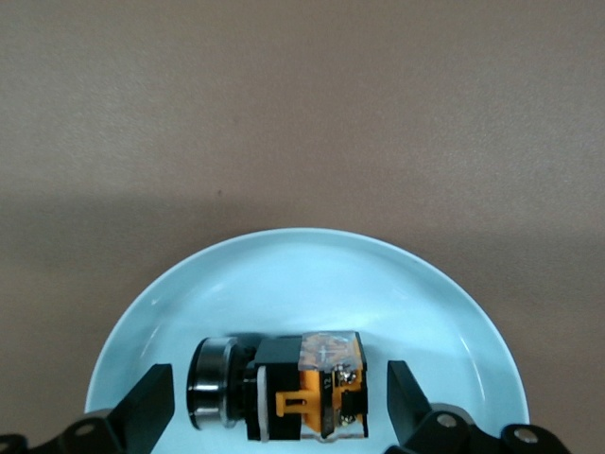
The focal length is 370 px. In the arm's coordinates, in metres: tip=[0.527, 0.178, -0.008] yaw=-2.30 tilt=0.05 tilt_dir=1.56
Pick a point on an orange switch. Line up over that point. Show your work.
Orange switch: at (303, 389)
Going straight down, the gripper lands at: (282, 369)
Error right in the picture ≈ 0.011 m
Error up in the picture ≈ 0.009 m (measured parallel to the ground, though from here the point appears below the landing spot)
Picture right, in the arm's axes = (cos(yaw), sin(yaw)) = (cos(-2.30), sin(-2.30)) = (-0.666, -0.746)
Picture up, in the arm's axes = (-sin(yaw), cos(yaw)) = (0.746, -0.666)
Move = error right × picture right + error up × picture up = 0.011 × (-0.666, -0.746) + 0.009 × (0.746, -0.666) = (-0.001, -0.014) m
Goal = tip + move = (0.527, 0.178) + (-0.001, -0.014) = (0.526, 0.164) m
Length of the move = √((-0.001)² + (-0.014)²) = 0.014 m
Already lined up (within 0.02 m)? 0.014 < 0.02, so yes
